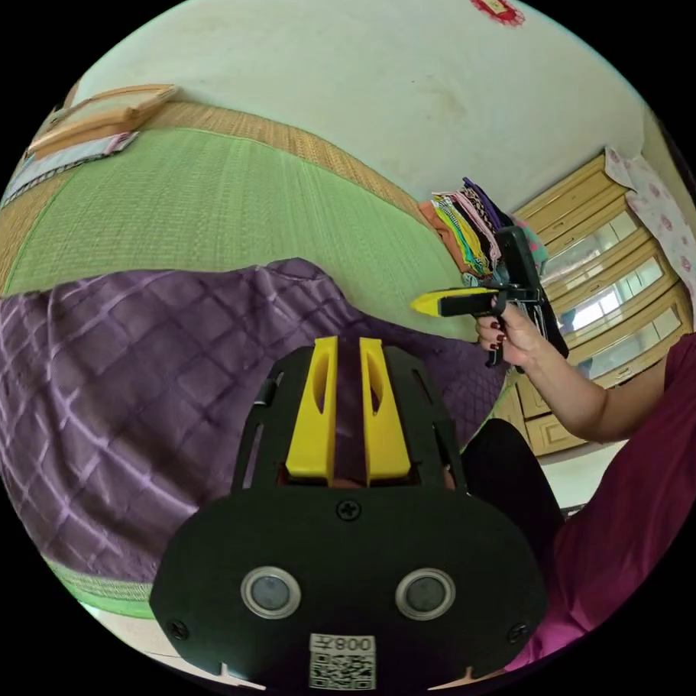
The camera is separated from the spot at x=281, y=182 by 0.47 m.
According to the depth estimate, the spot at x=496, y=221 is 0.95 m from the camera.
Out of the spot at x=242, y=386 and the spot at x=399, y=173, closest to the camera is the spot at x=242, y=386.
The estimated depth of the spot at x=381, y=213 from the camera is 0.77 m.
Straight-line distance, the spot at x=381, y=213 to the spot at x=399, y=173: 0.72 m.
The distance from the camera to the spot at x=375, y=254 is 0.59 m.
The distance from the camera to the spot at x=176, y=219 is 0.26 m.
